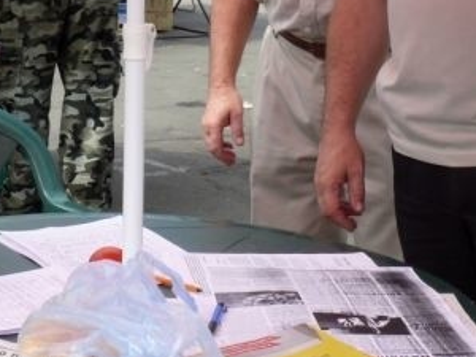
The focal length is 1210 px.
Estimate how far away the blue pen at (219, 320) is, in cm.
187.7
